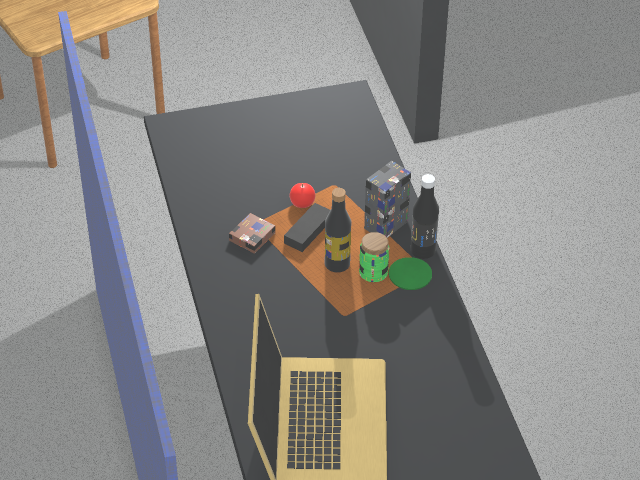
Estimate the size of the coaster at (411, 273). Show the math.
Actual span ~ 9.8 cm
Edges: (389, 273), (431, 273)
Span in pixels = 431 - 389 = 42 px
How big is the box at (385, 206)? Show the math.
Actual span ~ 17.3 cm
Edges: (384, 234), (389, 162)
Span in pixels = sqrt((389 - 384)**2 + (234 - 162)**2) = 72 px
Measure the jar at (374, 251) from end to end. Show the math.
Actual span ~ 11.6 cm
Edges: (374, 232), (374, 281)
Span in pixels = 281 - 232 = 49 px
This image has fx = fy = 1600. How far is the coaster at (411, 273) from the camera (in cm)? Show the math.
Distance = focal length * actual span / span in pixels = 1600 * 9.8 / 42 = 373.3 cm
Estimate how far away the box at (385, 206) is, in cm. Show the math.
Distance = focal length * actual span / span in pixels = 1600 * 17.3 / 72 = 384.4 cm
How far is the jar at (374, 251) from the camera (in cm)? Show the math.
Distance = focal length * actual span / span in pixels = 1600 * 11.6 / 49 = 378.8 cm
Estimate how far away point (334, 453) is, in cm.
336.7
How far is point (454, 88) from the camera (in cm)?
518.5
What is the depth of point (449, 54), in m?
5.307
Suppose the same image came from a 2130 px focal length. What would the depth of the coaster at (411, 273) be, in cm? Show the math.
Distance = focal length * actual span / span in pixels = 2130 * 9.8 / 42 = 497.0 cm
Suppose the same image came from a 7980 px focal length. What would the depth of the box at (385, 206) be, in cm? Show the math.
Distance = focal length * actual span / span in pixels = 7980 * 17.3 / 72 = 1917.4 cm
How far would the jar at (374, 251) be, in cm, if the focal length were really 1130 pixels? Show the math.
Distance = focal length * actual span / span in pixels = 1130 * 11.6 / 49 = 267.5 cm
